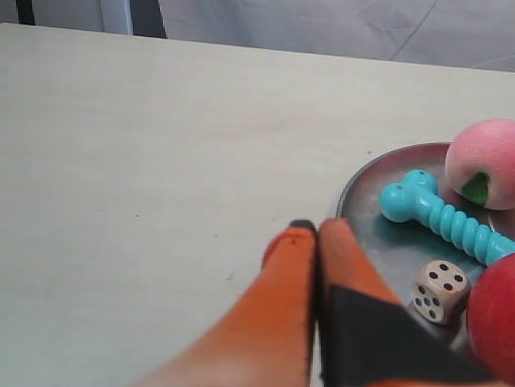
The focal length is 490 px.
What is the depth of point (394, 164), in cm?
45.6
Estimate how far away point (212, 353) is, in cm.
6.5
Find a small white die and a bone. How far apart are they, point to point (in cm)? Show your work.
Small white die: pixel (440, 290), depth ≈ 31.2 cm
Bone: pixel (447, 221), depth ≈ 37.8 cm
Offset in the image plane ≈ 3.8 cm
Depth offset = 37.8 − 31.2 = 6.6 cm
Total distance = √(offset in the image plane² + depth offset²) = √(3.8² + 6.6²) = 7.6 cm
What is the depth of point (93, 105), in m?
0.522
